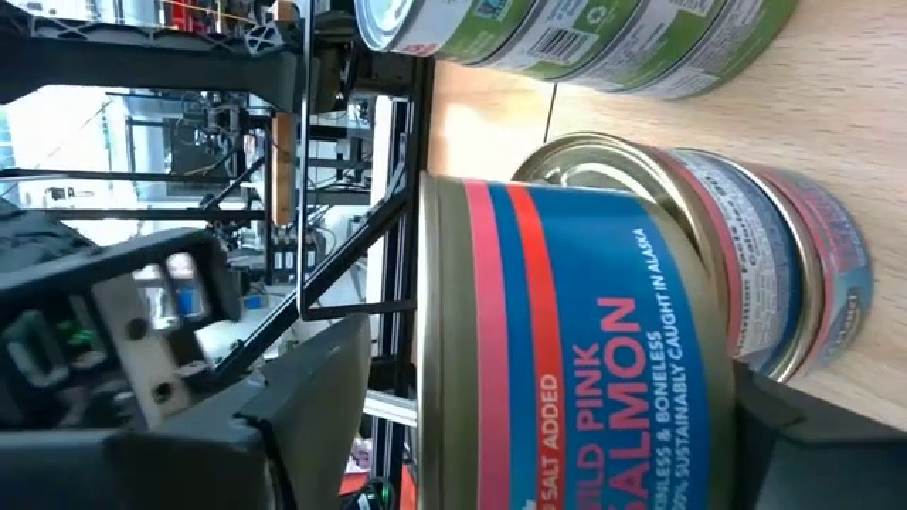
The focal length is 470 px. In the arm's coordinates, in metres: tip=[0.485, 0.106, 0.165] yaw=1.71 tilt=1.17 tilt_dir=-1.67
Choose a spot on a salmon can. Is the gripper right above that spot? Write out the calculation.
Salmon can: at (574, 354)
Spot straight below the gripper: (805, 293)
Offset right in the picture ~ 0.041 m (measured parallel to the ground, though from here the point appears left of the landing spot)
Offset up in the picture ~ 0.010 m (measured parallel to the ground, though from here the point appears below the landing spot)
Picture right, in the arm's axes = (cos(yaw), sin(yaw)) = (cos(1.71), sin(1.71)) = (-0.139, 0.990)
Picture up, in the arm's axes = (-sin(yaw), cos(yaw)) = (-0.990, -0.139)
Move = offset right * picture right + offset up * picture up = 0.041 * (-0.139, 0.990) + 0.010 * (-0.990, -0.139) = (-0.016, 0.039) m
New position = tip + move = (0.485, 0.106) + (-0.016, 0.039) = (0.469, 0.145) m
Length of the move = sqrt((-0.016)**2 + 0.039**2) = 0.042 m
Lined up (within 0.02 m)? 0.042 >= 0.02, so no
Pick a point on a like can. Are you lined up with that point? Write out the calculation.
Like can: at (773, 262)
Spot straight below the gripper: (805, 293)
Offset right in the picture ~ 0.020 m (measured parallel to the ground, though from here the point appears left of the landing spot)
Offset up in the picture ~ 0.016 m
Picture right, in the arm's axes = (cos(yaw), sin(yaw)) = (cos(1.71), sin(1.71)) = (-0.139, 0.990)
Picture up, in the arm's axes = (-sin(yaw), cos(yaw)) = (-0.990, -0.139)
Move = offset right * picture right + offset up * picture up = 0.020 * (-0.139, 0.990) + 0.016 * (-0.990, -0.139) = (-0.019, 0.018) m
New position = tip + move = (0.485, 0.106) + (-0.019, 0.018) = (0.466, 0.124) m
Length of the move = sqrt((-0.019)**2 + 0.018**2) = 0.026 m
Lined up (within 0.02 m)? 0.026 >= 0.02, so no
